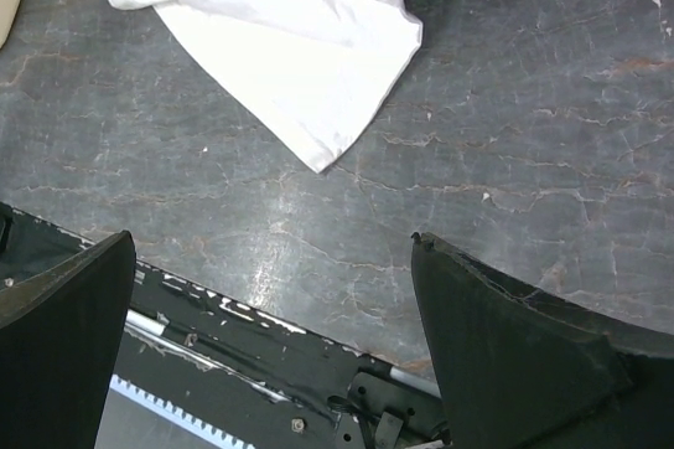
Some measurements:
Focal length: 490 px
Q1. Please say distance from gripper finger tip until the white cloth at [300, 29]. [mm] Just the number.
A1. 320

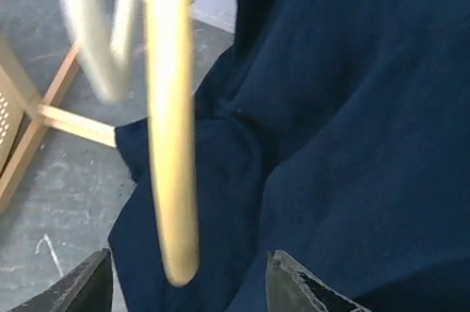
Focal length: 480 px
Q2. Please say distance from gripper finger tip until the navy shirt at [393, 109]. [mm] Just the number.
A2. 100

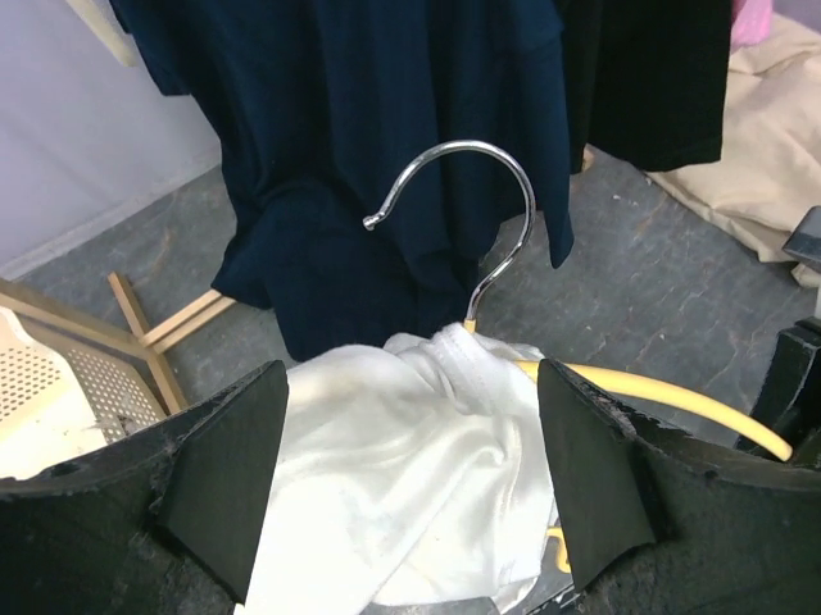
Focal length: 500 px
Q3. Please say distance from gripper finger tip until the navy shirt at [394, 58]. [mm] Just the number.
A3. 229

